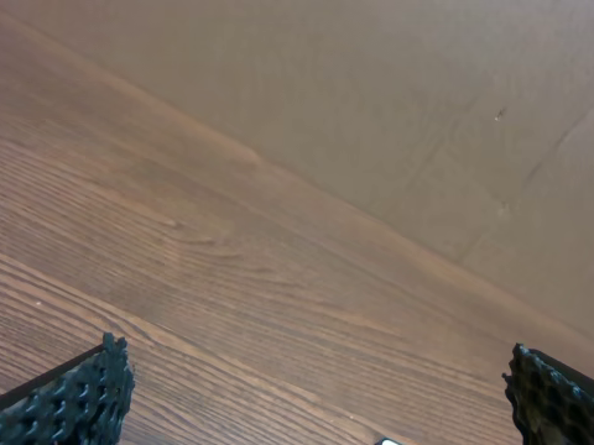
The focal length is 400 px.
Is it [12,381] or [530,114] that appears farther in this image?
[530,114]

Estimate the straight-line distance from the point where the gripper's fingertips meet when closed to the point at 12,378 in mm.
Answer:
212

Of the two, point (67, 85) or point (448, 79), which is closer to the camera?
point (67, 85)

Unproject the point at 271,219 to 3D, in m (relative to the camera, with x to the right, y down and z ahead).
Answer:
(-0.029, -0.004, 0.485)

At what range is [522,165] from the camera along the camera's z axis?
57.9 centimetres

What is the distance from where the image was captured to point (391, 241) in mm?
599

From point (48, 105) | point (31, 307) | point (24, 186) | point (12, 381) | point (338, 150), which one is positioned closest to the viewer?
point (12, 381)

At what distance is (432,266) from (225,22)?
456mm

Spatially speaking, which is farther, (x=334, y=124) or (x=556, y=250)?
(x=556, y=250)

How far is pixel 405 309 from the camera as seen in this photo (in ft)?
1.529

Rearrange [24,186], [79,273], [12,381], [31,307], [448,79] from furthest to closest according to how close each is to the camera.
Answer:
[448,79], [24,186], [79,273], [31,307], [12,381]

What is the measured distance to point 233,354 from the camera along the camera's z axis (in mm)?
305

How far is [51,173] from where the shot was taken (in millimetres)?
369

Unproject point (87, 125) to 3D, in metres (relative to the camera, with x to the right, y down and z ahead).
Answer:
(-0.230, -0.107, 0.458)

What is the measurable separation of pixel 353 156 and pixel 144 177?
30.7 centimetres

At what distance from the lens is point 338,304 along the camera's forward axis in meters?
0.414

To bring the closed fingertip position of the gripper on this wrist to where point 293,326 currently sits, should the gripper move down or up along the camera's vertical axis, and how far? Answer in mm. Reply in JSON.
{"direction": "down", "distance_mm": 59}

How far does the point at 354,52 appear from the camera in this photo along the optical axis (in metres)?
0.546

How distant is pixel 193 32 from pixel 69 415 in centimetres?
58.2

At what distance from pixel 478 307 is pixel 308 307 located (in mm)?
308

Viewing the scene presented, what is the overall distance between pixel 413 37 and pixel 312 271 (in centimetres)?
34.3

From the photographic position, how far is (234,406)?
272mm

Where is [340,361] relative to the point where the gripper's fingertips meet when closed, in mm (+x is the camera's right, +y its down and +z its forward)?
(33, 88, 256)

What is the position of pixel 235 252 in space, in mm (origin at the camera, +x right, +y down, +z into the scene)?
(-60, 30, 403)

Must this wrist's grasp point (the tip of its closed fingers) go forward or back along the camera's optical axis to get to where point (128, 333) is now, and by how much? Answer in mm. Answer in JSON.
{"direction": "forward", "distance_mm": 184}

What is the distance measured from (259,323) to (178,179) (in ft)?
0.665

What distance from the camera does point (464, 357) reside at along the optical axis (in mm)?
444
